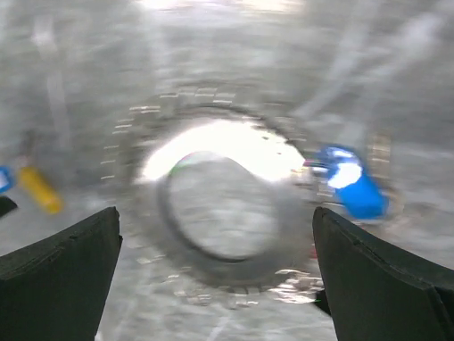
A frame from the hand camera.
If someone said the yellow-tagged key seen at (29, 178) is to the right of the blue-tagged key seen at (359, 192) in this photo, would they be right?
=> No.
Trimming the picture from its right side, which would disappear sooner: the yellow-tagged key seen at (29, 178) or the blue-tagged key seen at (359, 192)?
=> The blue-tagged key.
